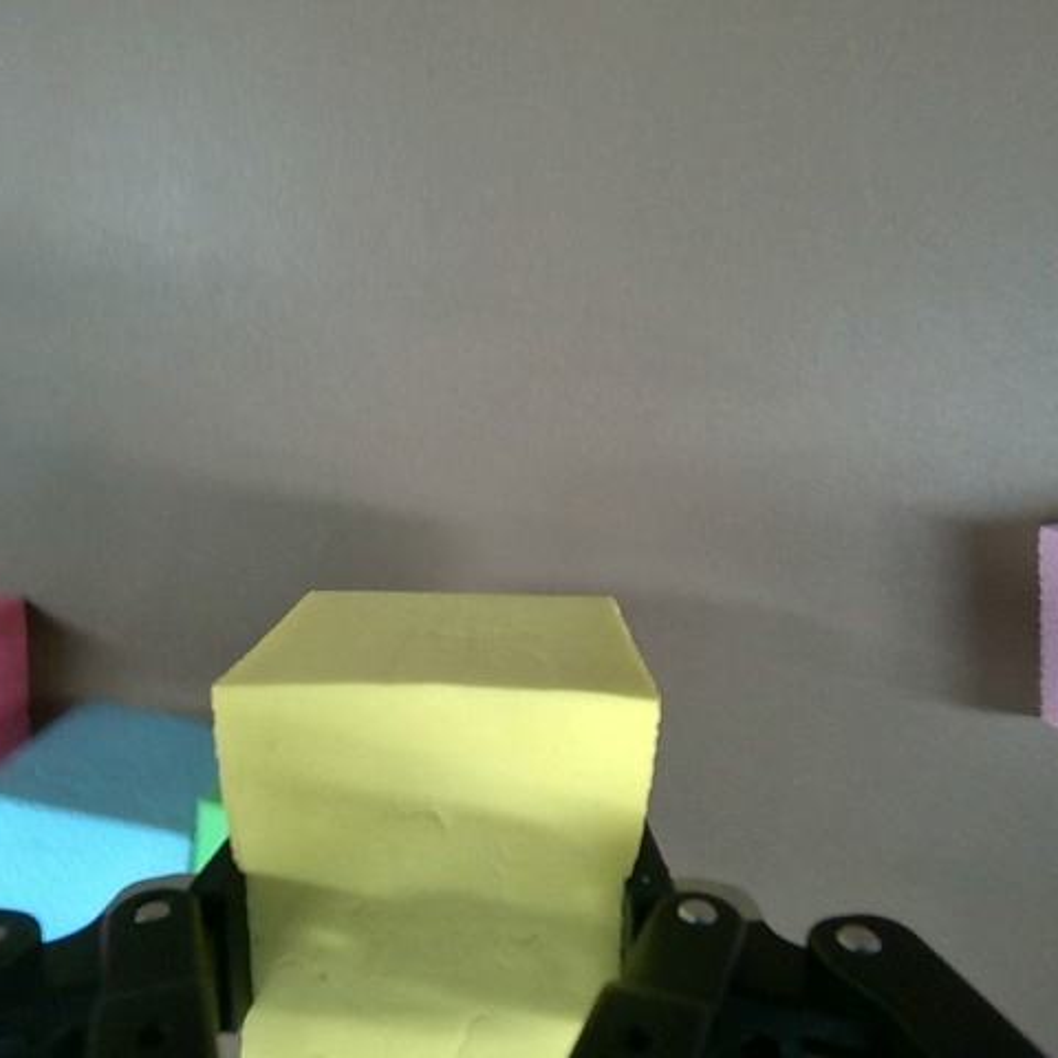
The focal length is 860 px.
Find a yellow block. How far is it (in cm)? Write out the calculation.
Pixel: (437, 759)
Edge pixels: (232, 825), (642, 825)
Size in the image = 642 - 232 = 410 px
Actual size ≈ 5.9 cm
Depth = focal length × actual size / size in the image = 860 × 5.9 / 410 = 12.4 cm
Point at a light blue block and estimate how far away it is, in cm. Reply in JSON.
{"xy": [84, 816], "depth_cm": 21.4}
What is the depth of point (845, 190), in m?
0.232
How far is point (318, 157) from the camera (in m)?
0.239
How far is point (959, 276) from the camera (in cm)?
23.5
